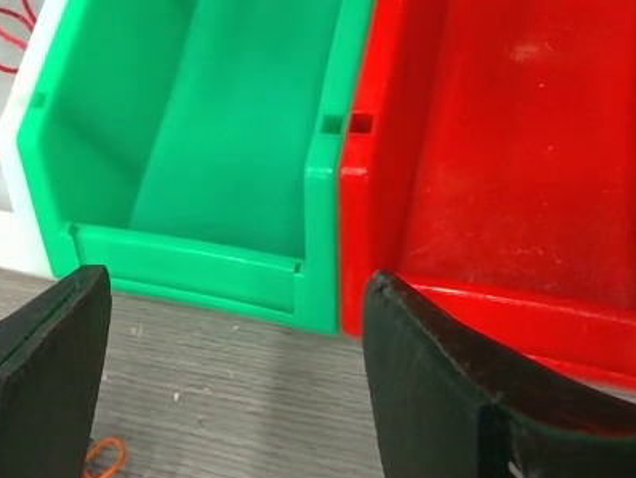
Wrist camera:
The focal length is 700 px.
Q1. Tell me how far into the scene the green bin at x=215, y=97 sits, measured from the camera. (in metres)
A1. 0.317 metres

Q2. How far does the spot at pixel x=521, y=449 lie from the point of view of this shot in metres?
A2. 0.068 metres

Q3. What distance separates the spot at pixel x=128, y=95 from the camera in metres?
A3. 0.289 metres

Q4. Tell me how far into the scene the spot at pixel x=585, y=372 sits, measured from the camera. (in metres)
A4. 0.223 metres

